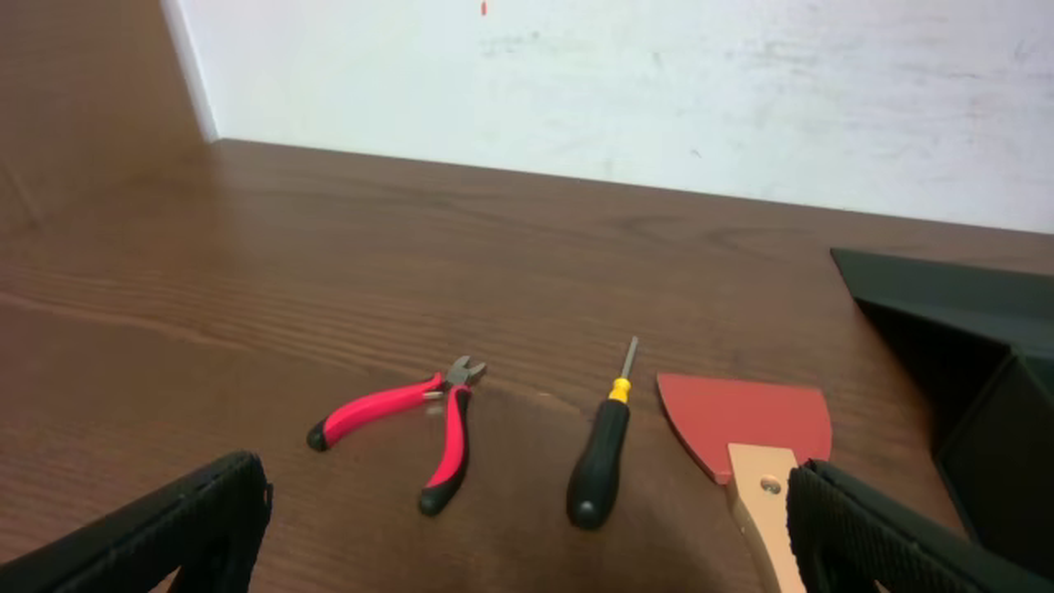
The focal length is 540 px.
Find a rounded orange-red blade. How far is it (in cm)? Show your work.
Position in the image: (722, 410)
Edge pixels: (674, 426), (830, 441)
Size in pixels = √((830 - 674)² + (441 - 426)²) = 157 px
Actual size ≈ 8.3 cm
Depth = focal length × actual size / size in pixels = 540 × 8.3 / 157 = 28.5 cm
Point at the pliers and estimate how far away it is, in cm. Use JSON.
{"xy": [386, 402], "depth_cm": 30.9}
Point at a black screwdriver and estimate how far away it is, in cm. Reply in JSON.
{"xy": [595, 478], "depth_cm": 26.3}
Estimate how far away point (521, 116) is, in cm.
57.8
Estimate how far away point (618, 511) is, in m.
0.264
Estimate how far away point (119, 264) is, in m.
0.439
